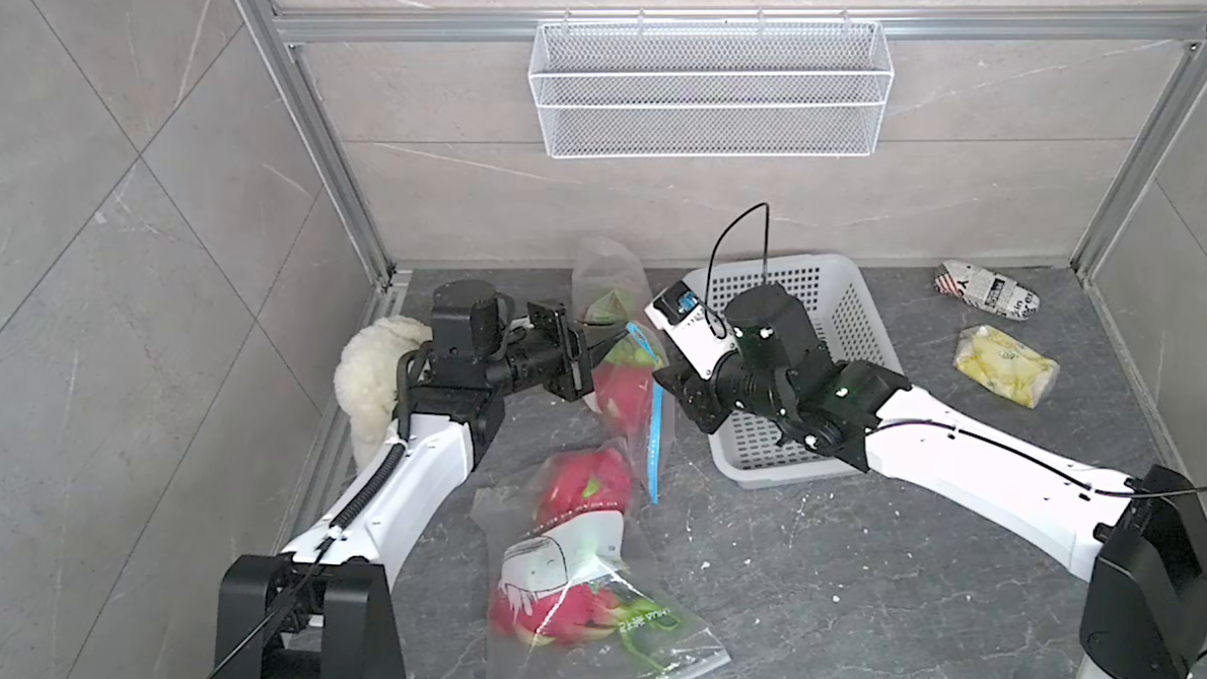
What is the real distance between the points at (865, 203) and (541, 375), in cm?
65.4
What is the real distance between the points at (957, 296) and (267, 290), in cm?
99.6
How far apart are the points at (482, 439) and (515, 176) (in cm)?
59.4
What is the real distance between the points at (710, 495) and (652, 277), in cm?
40.7
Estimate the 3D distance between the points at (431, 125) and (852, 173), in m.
0.629
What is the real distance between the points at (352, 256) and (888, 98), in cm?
86.8
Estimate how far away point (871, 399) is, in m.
0.600
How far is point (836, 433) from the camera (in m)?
0.594
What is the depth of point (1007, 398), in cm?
105.3
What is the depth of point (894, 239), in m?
1.232
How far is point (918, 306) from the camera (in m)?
1.181
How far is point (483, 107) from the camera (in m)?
1.039
